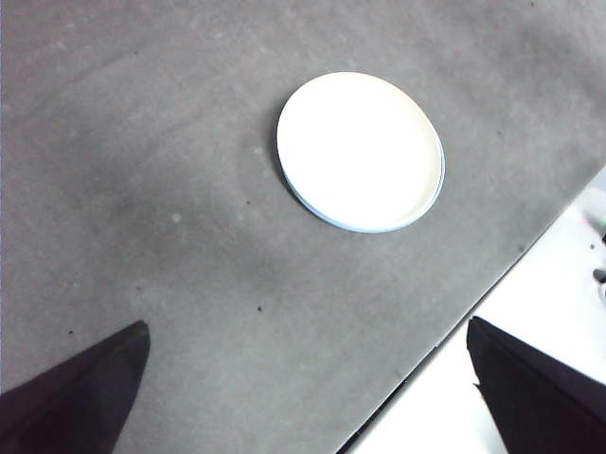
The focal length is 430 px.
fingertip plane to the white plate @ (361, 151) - 421mm
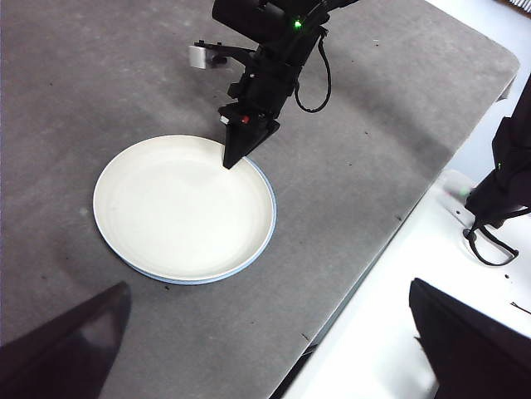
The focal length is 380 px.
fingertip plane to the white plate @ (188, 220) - 314mm
